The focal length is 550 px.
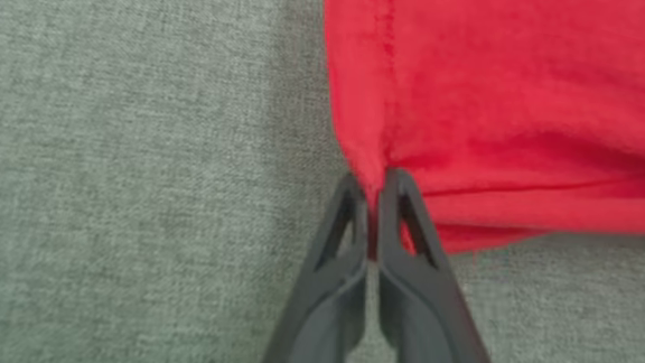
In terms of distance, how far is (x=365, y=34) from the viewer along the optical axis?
0.391ft

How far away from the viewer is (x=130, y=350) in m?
0.11

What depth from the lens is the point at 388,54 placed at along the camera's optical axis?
120 millimetres

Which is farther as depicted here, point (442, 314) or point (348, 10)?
point (348, 10)

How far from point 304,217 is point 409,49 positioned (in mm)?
45

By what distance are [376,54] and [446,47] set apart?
1.8 centimetres

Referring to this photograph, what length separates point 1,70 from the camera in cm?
12.6

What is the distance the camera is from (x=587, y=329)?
5.19 inches

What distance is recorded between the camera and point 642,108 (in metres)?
0.13

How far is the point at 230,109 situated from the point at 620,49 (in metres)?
0.10

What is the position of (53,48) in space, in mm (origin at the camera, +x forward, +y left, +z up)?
(131, 63, 31)

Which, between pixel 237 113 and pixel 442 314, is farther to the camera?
pixel 237 113

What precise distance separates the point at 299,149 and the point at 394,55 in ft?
0.11

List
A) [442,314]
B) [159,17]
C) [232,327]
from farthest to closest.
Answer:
[159,17] → [232,327] → [442,314]

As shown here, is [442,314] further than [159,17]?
No

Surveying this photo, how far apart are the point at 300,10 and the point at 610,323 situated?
0.381 feet

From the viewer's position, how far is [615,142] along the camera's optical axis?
0.435 ft

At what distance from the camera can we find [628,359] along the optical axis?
5.19 inches

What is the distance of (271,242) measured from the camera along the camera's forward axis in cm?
12.3

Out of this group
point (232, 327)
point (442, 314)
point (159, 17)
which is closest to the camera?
point (442, 314)

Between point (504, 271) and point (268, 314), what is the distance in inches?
2.23

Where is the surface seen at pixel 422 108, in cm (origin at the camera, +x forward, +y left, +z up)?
(12.3, -2.2, 1.7)

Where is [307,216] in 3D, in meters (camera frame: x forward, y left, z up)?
(0.126, 0.003, -0.008)
